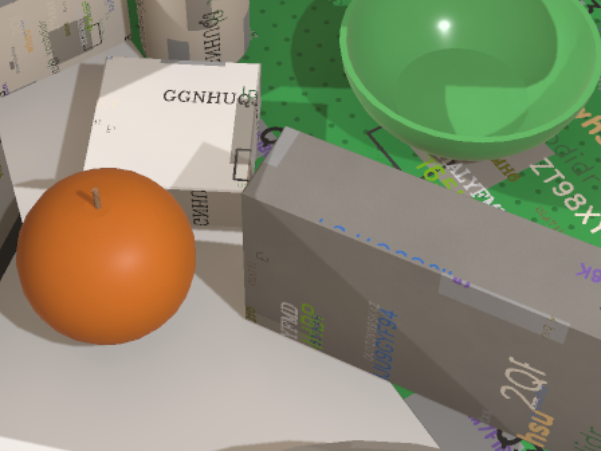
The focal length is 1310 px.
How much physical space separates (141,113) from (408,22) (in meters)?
0.141

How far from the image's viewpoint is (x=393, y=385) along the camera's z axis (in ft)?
1.733

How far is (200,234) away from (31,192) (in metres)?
0.080

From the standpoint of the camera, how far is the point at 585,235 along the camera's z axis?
574mm

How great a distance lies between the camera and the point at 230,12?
0.597 m

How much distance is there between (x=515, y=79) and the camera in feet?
2.043

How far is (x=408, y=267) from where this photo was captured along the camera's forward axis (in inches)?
18.20

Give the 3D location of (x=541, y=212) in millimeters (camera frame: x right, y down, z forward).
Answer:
(107, -6, 581)

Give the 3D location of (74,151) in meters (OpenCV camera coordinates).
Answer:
(-0.104, -0.034, 0.599)

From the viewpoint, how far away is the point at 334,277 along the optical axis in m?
0.489

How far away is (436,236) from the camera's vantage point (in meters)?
0.465

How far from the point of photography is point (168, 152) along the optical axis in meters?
0.565

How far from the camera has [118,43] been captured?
63.7 centimetres

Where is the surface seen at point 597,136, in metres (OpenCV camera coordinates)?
(0.138, -0.042, 0.608)
